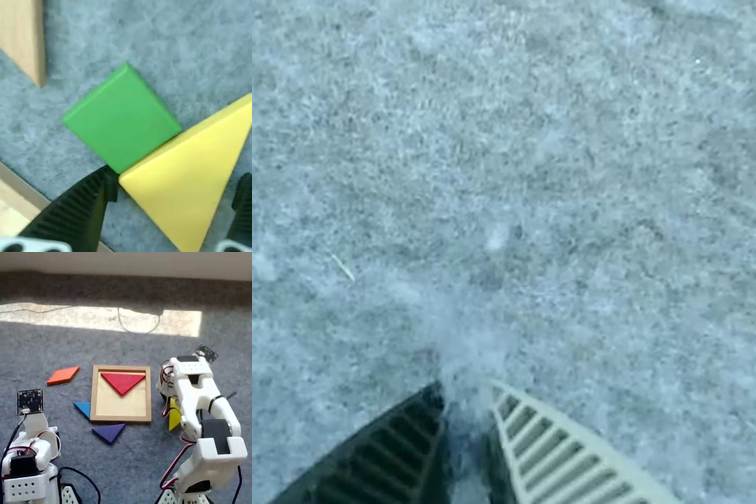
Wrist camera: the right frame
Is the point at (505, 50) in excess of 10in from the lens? no
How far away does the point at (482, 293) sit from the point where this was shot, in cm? 13cm
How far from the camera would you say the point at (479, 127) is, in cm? 13cm
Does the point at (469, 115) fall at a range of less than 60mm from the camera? no
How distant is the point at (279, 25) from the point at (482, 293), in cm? 6cm
